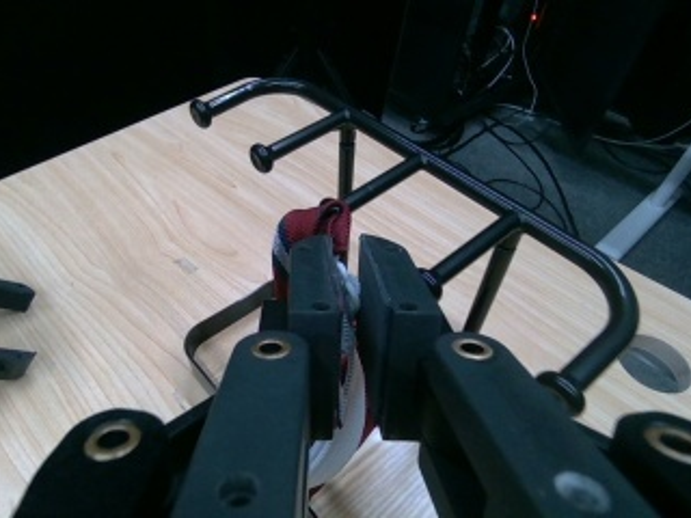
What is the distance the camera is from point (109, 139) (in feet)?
1.66

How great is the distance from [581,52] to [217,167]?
4.683ft

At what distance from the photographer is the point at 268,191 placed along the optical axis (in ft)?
1.52

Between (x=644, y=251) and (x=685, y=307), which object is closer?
(x=685, y=307)

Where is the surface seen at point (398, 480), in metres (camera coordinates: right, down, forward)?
(0.030, 0.130, 0.277)

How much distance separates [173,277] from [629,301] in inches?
12.80

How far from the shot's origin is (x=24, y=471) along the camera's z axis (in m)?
0.27

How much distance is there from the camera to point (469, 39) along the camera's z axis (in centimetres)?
152.3

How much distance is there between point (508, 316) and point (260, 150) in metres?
0.27

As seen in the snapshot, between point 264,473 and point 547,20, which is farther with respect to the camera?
point 547,20

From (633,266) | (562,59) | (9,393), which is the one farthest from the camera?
(562,59)

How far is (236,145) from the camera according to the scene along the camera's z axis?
51.4 cm

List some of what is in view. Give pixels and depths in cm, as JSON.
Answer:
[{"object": "rack", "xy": [452, 184], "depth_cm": 18.4}]

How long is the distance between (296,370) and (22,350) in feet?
1.03

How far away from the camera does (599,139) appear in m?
1.78

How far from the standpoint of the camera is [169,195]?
449 mm

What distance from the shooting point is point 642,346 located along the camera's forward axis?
14.65 inches

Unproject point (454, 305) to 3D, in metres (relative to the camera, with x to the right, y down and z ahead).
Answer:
(0.086, 0.037, 0.382)
